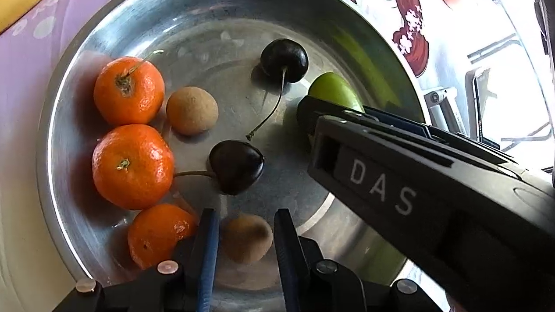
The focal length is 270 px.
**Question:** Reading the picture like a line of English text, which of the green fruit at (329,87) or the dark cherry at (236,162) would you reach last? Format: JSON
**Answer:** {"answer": "the green fruit"}

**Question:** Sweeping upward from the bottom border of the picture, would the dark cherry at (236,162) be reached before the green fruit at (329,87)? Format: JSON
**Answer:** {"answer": "yes"}

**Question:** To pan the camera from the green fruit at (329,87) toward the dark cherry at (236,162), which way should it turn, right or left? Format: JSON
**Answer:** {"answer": "left"}

